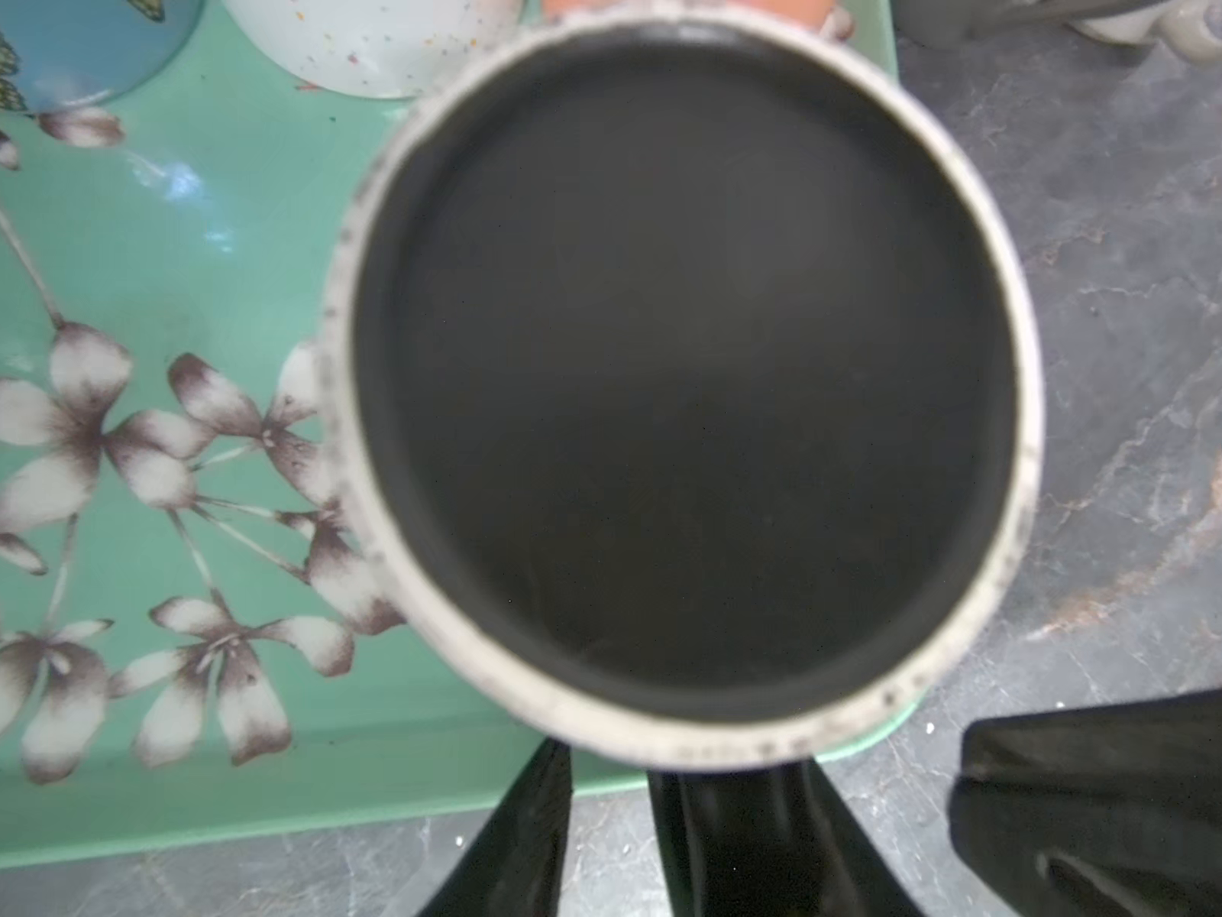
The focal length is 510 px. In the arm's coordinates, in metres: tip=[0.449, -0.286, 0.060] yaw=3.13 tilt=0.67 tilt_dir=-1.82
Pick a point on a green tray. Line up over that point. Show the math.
Green tray: at (176, 234)
Spot straight below the gripper: (641, 690)
Gap right in the picture ~ -0.126 m
Gap up in the picture ~ 0.114 m
Picture right, in the arm's axes = (cos(yaw), sin(yaw)) = (cos(3.13), sin(3.13)) = (-1.000, 0.012)
Picture up, in the arm's axes = (-sin(yaw), cos(yaw)) = (-0.012, -1.000)
Move = gap right * picture right + gap up * picture up = -0.126 * (-1.000, 0.012) + 0.114 * (-0.012, -1.000) = (0.125, -0.116) m
Goal = tip + move = (0.449, -0.286) + (0.125, -0.116) = (0.574, -0.402) m
Length of the move = sqrt(0.125**2 + (-0.116)**2) = 0.171 m
Lined up before moving (within 0.02 m)? 0.171 >= 0.02, so no
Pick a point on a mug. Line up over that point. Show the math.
Mug: at (109, 40)
Spot straight below the gripper: (641, 690)
Gap right in the picture ~ -0.139 m
Gap up in the picture ~ 0.155 m
Picture right, in the arm's axes = (cos(yaw), sin(yaw)) = (cos(3.13), sin(3.13)) = (-1.000, 0.012)
Picture up, in the arm's axes = (-sin(yaw), cos(yaw)) = (-0.012, -1.000)
Move = gap right * picture right + gap up * picture up = -0.139 * (-1.000, 0.012) + 0.155 * (-0.012, -1.000) = (0.137, -0.157) m
Goal = tip + move = (0.449, -0.286) + (0.137, -0.157) = (0.586, -0.443) m
Length of the move = sqrt(0.137**2 + (-0.157)**2) = 0.208 m
Lined up before moving (within 0.02 m)? 0.208 >= 0.02, so no
